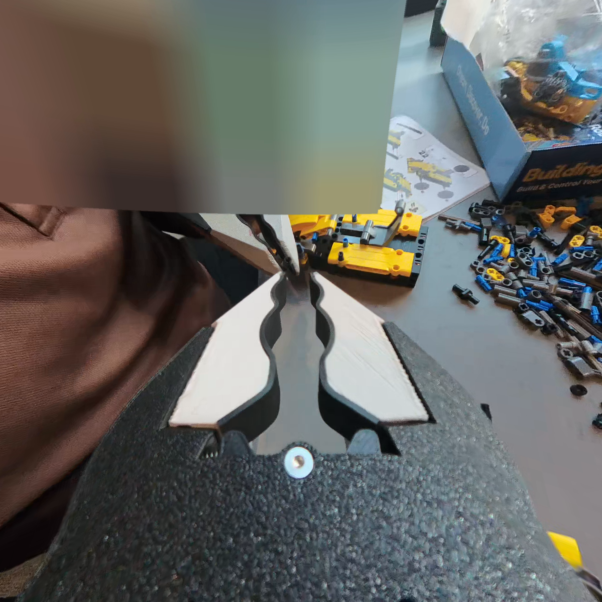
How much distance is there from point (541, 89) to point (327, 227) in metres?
0.30

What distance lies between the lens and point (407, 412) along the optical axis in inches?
2.59

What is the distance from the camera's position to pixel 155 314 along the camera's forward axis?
258mm

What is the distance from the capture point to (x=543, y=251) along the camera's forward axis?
23.3 centimetres

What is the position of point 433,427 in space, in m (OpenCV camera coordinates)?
(0.033, 0.031, 0.062)

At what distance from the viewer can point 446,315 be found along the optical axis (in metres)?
0.22

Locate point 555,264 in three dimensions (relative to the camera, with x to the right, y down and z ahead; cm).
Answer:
(22.4, -3.2, 22.2)

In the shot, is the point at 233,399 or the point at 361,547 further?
the point at 233,399

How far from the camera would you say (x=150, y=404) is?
0.220ft

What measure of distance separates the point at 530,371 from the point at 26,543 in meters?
0.40

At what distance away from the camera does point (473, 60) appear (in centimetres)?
30.5

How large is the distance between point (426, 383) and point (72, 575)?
0.08 meters

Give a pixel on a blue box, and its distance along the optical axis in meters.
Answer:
[494,129], 0.271 meters

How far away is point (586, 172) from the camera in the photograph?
22.8cm

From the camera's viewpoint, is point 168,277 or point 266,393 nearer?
point 266,393

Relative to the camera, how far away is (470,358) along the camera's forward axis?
0.20 meters

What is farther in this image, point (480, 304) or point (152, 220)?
point (152, 220)

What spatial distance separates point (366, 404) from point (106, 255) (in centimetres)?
24.4
